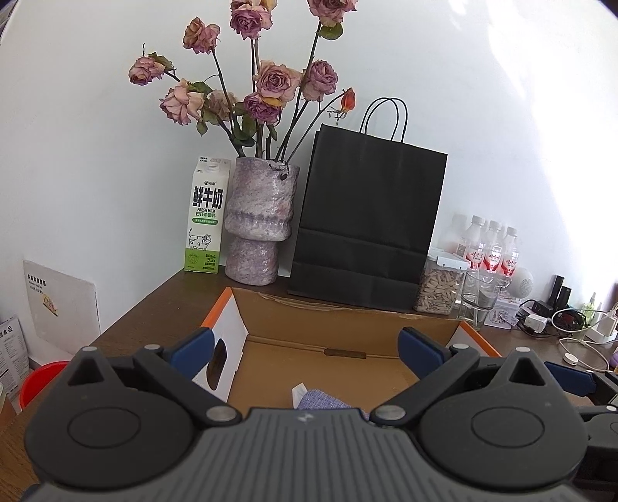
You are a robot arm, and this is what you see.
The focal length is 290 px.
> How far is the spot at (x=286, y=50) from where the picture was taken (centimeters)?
It's about 54 cm away.
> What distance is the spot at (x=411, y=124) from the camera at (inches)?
Roughly 23 in.
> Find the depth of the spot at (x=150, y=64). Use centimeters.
It's 37 cm away.
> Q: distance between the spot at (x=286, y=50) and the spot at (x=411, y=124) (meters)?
About 0.34 m, straight-line.
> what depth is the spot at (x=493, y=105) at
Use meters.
Somewhere near 0.55 m.
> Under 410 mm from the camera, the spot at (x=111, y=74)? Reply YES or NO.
NO.
